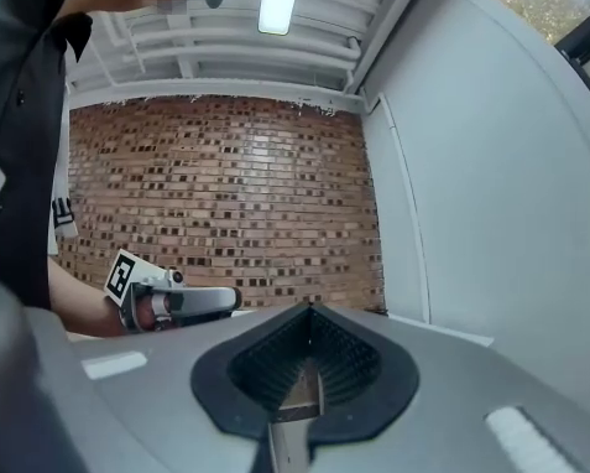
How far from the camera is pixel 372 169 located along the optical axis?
1.383 m

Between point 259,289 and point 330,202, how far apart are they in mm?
756

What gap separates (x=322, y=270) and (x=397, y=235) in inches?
21.63

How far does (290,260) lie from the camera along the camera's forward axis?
3.943 feet

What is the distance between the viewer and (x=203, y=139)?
1216mm

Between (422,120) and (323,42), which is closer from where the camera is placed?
(422,120)

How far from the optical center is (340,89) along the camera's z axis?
161.4 centimetres

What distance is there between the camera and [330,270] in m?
1.235

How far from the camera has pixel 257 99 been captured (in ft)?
4.399

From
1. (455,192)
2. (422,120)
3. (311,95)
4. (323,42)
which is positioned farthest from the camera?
(311,95)

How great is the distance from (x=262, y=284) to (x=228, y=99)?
1479mm

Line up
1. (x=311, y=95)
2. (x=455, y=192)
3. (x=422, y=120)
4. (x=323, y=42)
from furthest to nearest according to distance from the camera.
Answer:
(x=311, y=95)
(x=323, y=42)
(x=422, y=120)
(x=455, y=192)

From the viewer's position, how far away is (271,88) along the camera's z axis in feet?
4.248

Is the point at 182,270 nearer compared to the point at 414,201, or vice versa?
the point at 414,201

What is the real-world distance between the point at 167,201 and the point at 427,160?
161.2 centimetres

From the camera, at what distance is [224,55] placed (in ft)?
4.020

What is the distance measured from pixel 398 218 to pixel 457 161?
520 mm

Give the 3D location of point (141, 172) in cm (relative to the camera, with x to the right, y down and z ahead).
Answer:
(-111.1, -41.8, 110.6)

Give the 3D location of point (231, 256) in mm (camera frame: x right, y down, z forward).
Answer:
(-388, 130, 1146)

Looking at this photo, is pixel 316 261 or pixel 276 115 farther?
pixel 276 115

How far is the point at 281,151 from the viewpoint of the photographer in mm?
1300

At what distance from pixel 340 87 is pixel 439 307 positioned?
217.4 centimetres

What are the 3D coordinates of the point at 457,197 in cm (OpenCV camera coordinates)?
(74.9, -16.1, 67.7)
